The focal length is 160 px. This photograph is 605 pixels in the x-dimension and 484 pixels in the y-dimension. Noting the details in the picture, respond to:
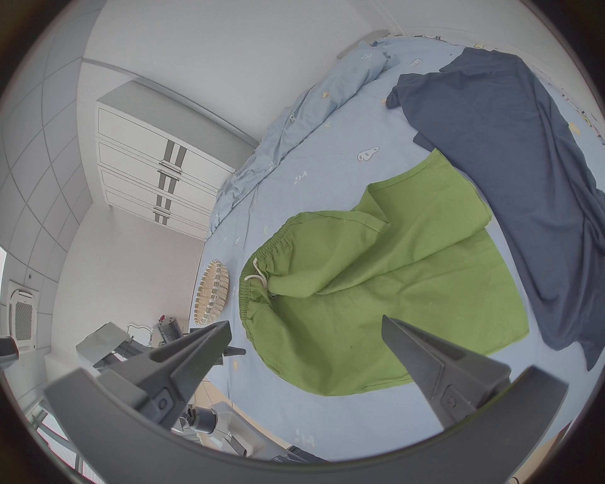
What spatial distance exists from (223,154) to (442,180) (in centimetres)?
156.8

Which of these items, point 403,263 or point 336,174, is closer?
point 403,263

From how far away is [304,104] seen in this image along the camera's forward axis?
22.19 inches

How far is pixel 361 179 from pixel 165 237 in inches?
111.15

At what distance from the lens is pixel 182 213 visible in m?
1.77

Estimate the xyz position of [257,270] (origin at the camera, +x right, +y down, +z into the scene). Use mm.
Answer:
(-106, 69, 384)

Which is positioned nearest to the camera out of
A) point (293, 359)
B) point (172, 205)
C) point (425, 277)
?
point (425, 277)

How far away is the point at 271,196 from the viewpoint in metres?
0.59

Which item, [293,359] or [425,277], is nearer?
[425,277]

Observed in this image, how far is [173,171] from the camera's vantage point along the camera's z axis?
1223 millimetres

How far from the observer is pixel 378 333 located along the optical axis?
0.19 metres

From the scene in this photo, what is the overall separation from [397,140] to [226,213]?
3.311ft

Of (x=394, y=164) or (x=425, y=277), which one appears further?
(x=394, y=164)

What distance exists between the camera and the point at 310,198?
406 millimetres

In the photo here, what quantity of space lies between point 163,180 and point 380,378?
204.0 centimetres

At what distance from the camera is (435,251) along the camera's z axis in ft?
0.54

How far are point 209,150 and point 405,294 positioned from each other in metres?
1.59

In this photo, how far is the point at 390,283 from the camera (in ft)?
0.66

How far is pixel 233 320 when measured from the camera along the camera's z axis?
0.49 meters

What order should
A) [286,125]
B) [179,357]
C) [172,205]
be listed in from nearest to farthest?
[179,357] → [286,125] → [172,205]

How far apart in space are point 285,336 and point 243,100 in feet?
5.97

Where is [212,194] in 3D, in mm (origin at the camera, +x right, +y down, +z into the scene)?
(-934, -503, 1561)

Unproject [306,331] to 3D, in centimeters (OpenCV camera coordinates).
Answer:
(1.0, 15.7, 26.7)
